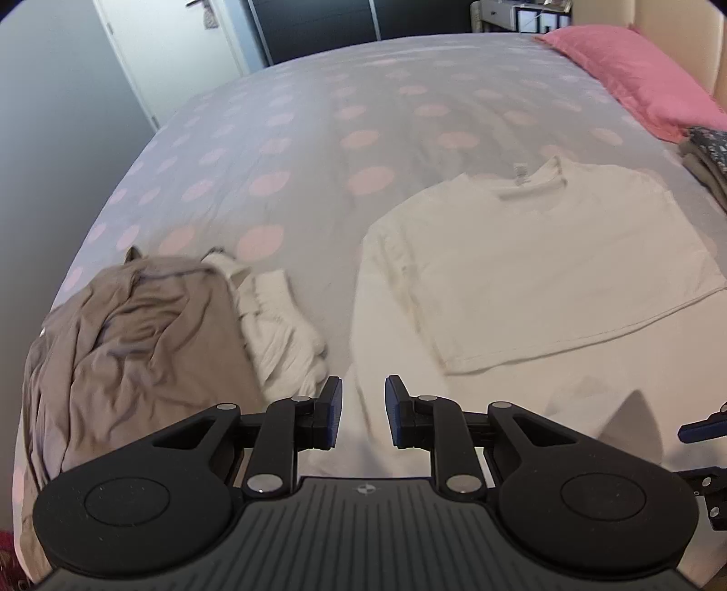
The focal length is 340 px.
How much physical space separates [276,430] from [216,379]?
0.712 feet

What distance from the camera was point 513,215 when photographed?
15.95 inches

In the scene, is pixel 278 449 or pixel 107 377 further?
pixel 107 377

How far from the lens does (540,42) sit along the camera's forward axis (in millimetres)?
984

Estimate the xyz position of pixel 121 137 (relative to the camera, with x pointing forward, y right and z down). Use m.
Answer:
(1.605, -1.620, -1.102)

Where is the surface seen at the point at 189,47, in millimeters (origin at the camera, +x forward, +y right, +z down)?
(1596, -1221, -1776)

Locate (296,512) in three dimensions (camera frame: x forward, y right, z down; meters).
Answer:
(0.054, -0.013, 0.039)

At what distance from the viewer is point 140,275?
31.7 cm

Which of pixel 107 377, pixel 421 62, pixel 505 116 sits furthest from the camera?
pixel 421 62

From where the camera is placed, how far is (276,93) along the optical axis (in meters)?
0.88

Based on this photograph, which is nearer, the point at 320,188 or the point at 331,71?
the point at 320,188

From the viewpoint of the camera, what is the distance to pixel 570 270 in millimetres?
341

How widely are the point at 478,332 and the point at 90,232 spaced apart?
931 mm

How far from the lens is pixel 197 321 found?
30.2cm

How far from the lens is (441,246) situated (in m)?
0.39

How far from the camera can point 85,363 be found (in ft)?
0.72

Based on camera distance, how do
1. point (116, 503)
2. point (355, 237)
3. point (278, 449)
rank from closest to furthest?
1. point (116, 503)
2. point (278, 449)
3. point (355, 237)

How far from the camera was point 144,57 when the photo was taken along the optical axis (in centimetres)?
153.6

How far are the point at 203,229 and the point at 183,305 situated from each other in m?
0.24

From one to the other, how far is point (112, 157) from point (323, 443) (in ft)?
7.65

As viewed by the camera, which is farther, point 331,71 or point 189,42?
point 189,42

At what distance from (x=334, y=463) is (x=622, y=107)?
1.02 m

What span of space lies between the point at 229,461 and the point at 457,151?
0.56 metres
